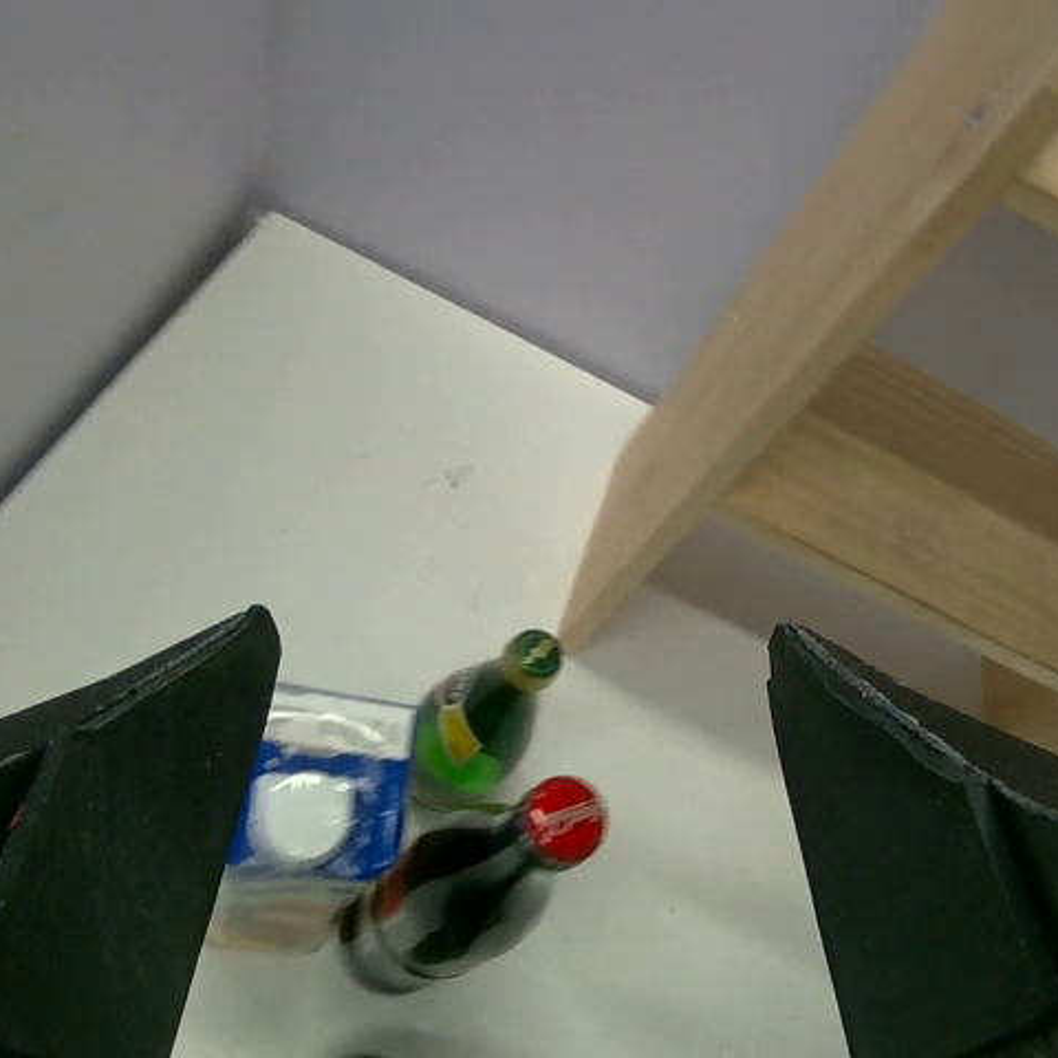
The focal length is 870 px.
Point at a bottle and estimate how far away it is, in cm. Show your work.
Location: (466, 891)
Endpoints: (425, 832), (522, 935)
Apparent span = √((522 - 425)² + (935 - 832)²) = 141 px
Real span ≈ 5.5 cm
Depth = focal length · real span / apparent span = 870 · 5.5 / 141 = 33.9 cm
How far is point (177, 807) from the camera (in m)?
0.112
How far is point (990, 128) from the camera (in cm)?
30.2
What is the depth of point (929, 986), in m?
0.085
